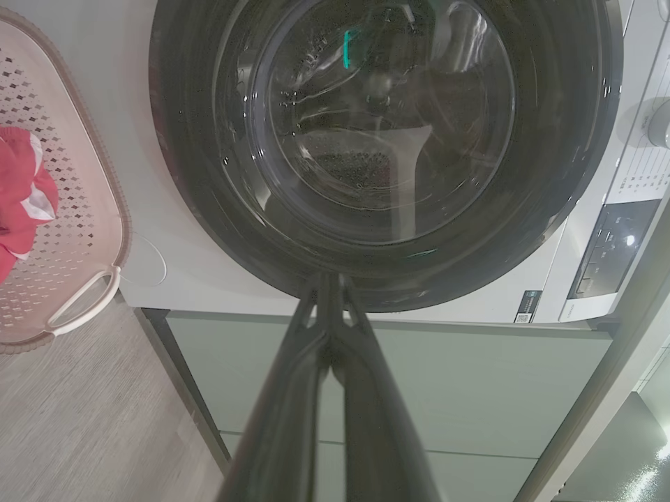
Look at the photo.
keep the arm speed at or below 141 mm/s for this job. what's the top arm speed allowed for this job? the arm can go up to 141 mm/s.
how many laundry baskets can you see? just one
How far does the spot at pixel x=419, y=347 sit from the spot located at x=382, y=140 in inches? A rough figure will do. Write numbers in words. Fifteen inches
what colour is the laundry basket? light pink
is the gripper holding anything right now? no, the gripper doesn't seem to be holding anything.
